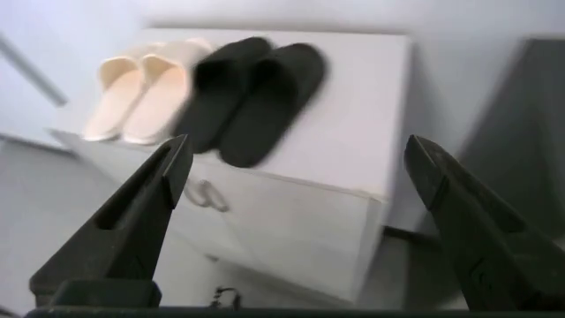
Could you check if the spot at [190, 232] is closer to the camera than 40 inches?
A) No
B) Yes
B)
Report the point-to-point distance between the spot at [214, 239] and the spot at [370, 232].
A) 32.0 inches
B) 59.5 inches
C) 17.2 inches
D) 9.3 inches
C)
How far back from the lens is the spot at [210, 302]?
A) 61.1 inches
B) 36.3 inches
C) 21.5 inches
B)
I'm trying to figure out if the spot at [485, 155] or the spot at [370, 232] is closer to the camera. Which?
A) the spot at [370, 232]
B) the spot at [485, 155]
A)
